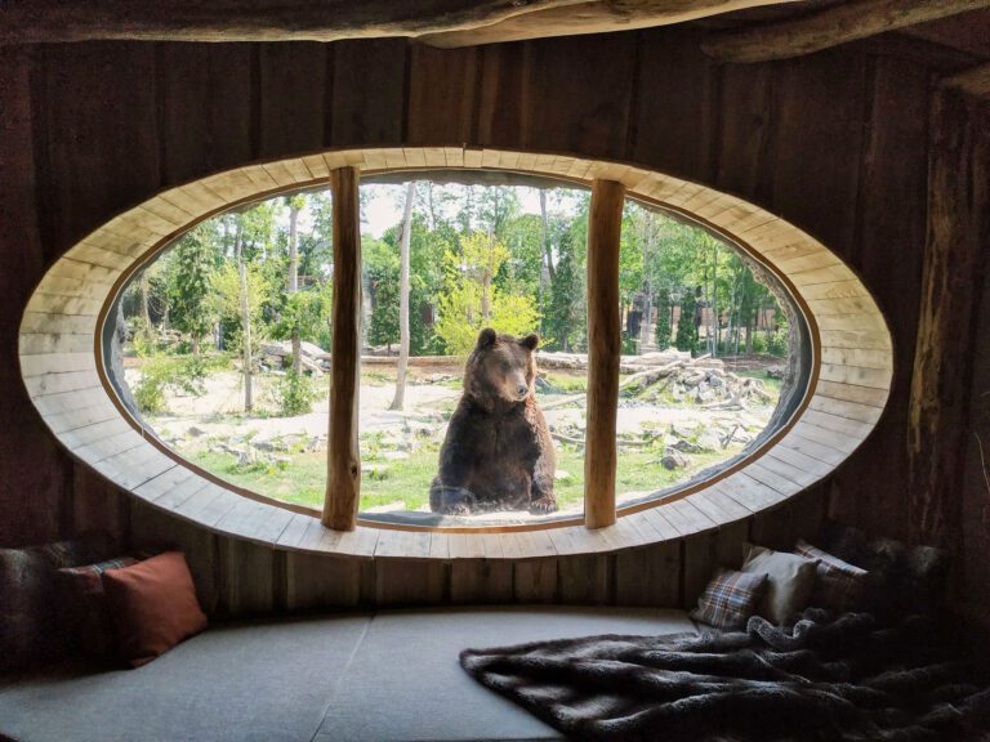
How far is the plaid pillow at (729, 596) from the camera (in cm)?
225.6
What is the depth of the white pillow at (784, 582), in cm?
216.5
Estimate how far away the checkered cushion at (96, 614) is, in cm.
203.3
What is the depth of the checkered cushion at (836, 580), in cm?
212.1
